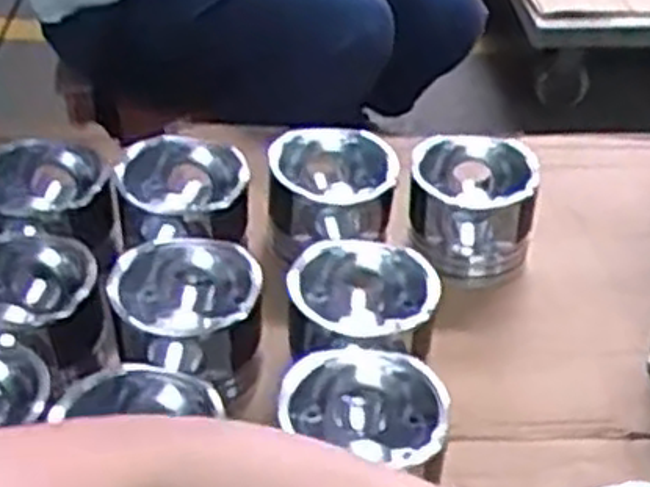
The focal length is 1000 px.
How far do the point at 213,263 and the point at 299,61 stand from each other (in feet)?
1.372

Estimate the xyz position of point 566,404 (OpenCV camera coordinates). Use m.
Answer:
(0.193, 0.129, 0.797)

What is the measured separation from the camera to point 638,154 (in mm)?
1086

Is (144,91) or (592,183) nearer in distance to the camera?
(592,183)

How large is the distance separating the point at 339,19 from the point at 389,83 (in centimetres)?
13.7

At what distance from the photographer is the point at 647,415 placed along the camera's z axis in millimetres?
808

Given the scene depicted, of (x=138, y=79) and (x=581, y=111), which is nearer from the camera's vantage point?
(x=138, y=79)

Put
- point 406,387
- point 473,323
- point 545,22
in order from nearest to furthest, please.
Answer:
point 406,387 < point 473,323 < point 545,22

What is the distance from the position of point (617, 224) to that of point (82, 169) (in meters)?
0.526

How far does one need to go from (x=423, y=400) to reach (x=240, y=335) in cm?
14.3

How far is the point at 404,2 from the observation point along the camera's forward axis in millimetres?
1115

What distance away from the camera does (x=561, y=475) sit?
745mm

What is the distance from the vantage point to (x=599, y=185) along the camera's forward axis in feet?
3.415

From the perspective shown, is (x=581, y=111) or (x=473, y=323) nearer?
(x=473, y=323)

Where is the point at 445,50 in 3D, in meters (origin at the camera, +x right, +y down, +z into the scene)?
(0.144, -0.230, 1.190)

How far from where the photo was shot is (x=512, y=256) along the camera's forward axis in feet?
2.912

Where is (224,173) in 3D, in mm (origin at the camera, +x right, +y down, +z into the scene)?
(-92, -64, 913)

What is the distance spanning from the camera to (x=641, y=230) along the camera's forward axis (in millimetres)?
1001

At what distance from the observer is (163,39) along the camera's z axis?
1133 millimetres

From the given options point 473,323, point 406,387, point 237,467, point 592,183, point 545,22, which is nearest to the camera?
point 237,467

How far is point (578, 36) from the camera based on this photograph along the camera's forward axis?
1.613 meters

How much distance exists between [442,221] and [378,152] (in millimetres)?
120

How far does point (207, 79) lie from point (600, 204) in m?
0.495
